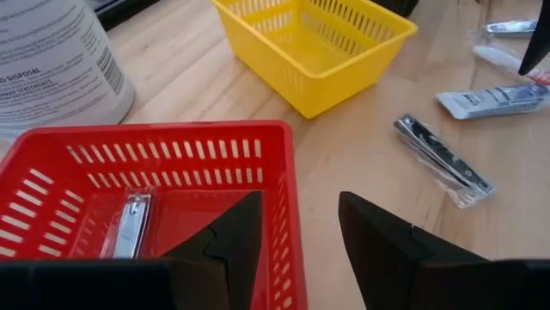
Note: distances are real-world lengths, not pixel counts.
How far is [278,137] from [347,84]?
94mm

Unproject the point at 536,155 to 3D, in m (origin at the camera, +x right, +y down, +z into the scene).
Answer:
(0.202, -0.002, 0.214)

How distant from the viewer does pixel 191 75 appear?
27.3 cm

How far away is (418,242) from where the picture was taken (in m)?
0.07

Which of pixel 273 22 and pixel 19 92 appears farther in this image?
pixel 273 22

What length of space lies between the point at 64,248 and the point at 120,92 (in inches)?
4.84

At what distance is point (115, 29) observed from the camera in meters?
0.33

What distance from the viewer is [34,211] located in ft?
0.50

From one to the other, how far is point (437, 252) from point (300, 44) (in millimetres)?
282

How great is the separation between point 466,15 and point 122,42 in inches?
16.15

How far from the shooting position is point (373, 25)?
0.24 m

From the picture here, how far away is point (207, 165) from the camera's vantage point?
177mm

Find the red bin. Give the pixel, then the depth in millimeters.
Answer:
(172, 172), 180 millimeters

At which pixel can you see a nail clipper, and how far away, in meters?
(129, 228), 0.167 meters

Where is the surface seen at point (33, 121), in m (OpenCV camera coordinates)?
(-0.166, -0.024, 0.188)

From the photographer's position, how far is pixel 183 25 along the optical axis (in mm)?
329

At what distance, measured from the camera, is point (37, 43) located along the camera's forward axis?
0.531ft

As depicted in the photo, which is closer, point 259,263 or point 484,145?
point 259,263

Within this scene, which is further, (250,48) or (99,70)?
(250,48)
